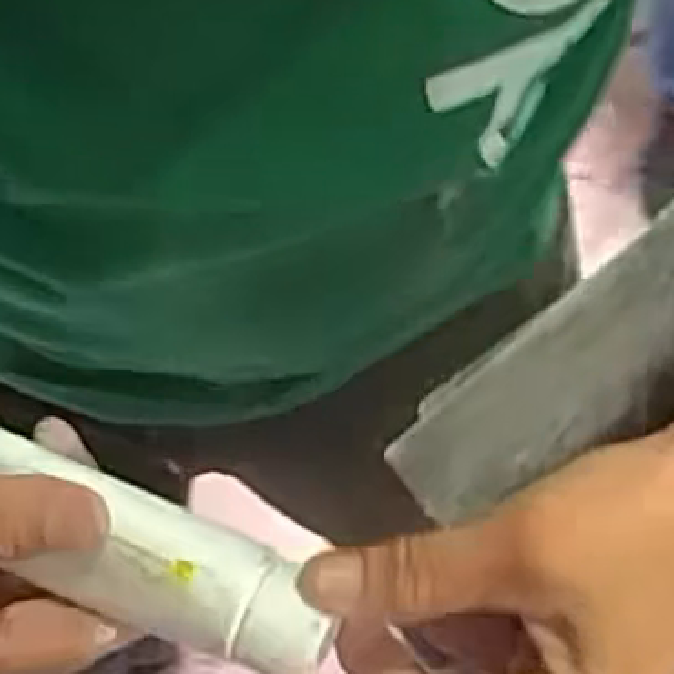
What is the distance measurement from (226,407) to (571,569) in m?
0.248

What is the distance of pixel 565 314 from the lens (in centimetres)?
30.8

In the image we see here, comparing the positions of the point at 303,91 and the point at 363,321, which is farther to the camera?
the point at 363,321

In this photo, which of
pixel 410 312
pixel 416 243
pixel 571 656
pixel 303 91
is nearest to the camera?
pixel 571 656

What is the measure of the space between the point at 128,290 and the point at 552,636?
177mm

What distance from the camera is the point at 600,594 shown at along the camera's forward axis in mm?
298

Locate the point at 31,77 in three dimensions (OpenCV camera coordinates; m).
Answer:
(-0.079, -0.067, 0.323)

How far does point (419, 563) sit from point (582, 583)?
0.041 metres

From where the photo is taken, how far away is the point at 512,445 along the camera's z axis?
31.9cm

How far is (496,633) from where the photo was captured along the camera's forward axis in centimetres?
34.6

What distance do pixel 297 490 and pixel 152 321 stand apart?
27.6 centimetres

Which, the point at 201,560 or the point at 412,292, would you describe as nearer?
the point at 201,560

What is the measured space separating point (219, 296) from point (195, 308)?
0.034ft

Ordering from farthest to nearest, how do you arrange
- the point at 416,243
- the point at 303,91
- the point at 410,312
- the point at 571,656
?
1. the point at 410,312
2. the point at 416,243
3. the point at 303,91
4. the point at 571,656

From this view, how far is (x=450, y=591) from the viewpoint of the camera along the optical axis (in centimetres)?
30.8

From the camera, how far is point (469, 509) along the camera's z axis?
0.315 m

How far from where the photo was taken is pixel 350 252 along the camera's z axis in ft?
1.315

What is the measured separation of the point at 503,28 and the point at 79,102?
0.118m

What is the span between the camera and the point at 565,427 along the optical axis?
1.087 ft

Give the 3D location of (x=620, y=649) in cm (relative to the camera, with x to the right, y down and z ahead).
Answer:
(7.0, 7.7, 29.7)

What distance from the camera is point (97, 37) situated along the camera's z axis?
0.313 meters

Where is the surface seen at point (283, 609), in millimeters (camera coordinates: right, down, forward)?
(-14, 72, 319)

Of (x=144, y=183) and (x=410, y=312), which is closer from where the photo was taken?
(x=144, y=183)
